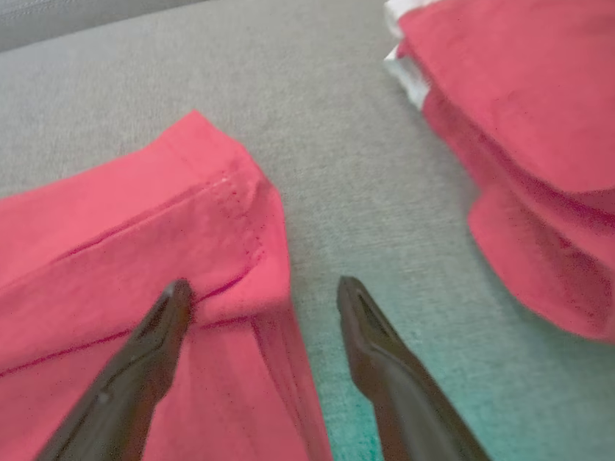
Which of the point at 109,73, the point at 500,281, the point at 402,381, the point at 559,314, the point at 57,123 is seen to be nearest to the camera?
the point at 402,381

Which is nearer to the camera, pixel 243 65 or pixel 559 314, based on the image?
pixel 559 314

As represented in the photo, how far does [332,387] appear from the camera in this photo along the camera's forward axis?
0.106 meters

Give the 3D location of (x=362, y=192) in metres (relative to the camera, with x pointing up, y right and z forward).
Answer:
(0.015, 0.021, 0.146)

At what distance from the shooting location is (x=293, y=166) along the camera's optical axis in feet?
0.500

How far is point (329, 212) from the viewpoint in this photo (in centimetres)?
14.0

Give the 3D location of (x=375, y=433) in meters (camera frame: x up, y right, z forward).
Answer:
(-0.057, 0.019, 0.100)

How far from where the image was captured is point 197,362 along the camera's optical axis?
0.322 ft

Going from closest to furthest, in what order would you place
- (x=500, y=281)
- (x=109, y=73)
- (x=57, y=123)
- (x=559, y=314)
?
(x=559, y=314) → (x=500, y=281) → (x=57, y=123) → (x=109, y=73)

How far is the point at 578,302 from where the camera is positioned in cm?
10.1

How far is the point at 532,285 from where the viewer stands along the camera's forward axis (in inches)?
4.39

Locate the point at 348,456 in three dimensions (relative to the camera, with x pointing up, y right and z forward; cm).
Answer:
(-6.2, 1.1, 9.7)

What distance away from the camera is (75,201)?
122 mm

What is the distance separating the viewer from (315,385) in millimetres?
106

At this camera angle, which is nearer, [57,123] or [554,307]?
[554,307]

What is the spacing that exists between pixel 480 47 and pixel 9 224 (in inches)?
7.01

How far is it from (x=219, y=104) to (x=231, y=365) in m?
0.128

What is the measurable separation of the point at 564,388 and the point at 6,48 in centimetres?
54.4

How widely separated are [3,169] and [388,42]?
20.2 centimetres

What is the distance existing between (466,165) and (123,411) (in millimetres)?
144

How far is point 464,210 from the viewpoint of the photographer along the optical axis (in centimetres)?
14.2

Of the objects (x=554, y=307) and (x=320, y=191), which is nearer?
(x=554, y=307)

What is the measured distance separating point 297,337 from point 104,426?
0.063 meters
